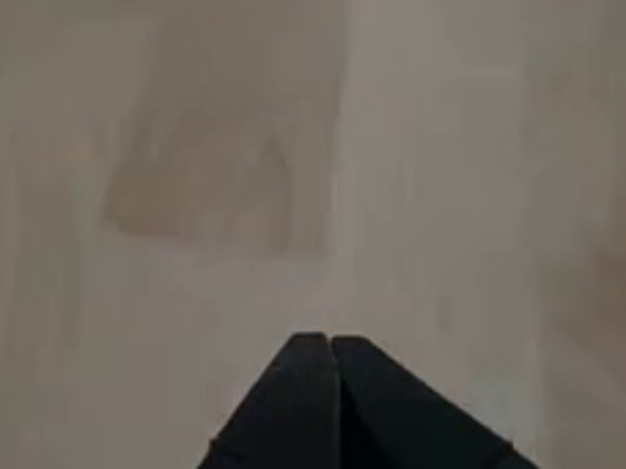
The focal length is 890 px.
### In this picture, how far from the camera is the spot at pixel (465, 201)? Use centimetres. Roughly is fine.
19cm

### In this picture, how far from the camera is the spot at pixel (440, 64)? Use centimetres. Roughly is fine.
21cm

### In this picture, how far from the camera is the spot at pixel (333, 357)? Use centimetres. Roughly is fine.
10cm

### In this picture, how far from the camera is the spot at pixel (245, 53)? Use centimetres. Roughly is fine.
20cm

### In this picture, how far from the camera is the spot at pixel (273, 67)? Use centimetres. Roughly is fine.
20cm

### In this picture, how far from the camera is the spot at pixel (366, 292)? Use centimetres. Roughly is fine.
17cm

